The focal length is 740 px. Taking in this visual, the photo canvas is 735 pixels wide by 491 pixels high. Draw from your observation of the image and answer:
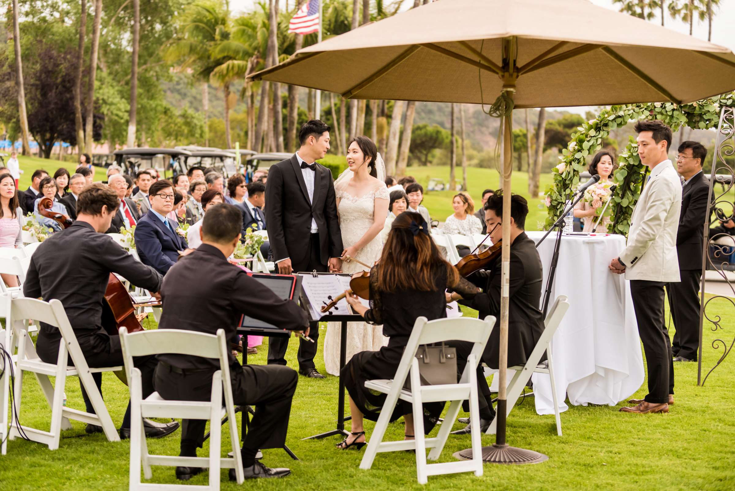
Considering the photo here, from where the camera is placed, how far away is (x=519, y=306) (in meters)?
4.97

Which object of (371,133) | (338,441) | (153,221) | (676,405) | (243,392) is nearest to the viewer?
(243,392)

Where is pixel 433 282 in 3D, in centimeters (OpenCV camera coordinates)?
(38, 21, 427)

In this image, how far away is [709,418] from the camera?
5.55m

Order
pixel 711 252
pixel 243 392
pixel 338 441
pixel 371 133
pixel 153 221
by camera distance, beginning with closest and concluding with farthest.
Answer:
pixel 243 392 → pixel 338 441 → pixel 153 221 → pixel 711 252 → pixel 371 133

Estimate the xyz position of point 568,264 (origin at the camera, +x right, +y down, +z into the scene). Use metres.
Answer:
(1.56, 0.15, 5.77)

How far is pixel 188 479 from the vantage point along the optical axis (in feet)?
13.6

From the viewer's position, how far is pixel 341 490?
3.97 metres

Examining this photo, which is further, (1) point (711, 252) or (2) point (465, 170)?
(2) point (465, 170)

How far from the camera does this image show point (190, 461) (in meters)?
3.89

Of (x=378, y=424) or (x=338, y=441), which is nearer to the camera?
(x=378, y=424)

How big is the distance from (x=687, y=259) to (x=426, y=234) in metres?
4.40

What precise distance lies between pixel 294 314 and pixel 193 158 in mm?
36122

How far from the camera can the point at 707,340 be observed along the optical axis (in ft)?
29.0

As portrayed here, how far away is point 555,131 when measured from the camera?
262 ft

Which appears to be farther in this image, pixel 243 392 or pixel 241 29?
pixel 241 29

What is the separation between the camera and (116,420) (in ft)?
17.5

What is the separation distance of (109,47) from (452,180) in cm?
3202

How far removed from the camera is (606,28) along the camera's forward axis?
11.7ft

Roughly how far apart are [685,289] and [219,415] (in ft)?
18.4

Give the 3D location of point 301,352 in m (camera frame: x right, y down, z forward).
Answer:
(-0.61, 0.99, 6.86)

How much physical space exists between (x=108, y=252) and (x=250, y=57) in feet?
159

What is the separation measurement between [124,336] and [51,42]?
203 feet
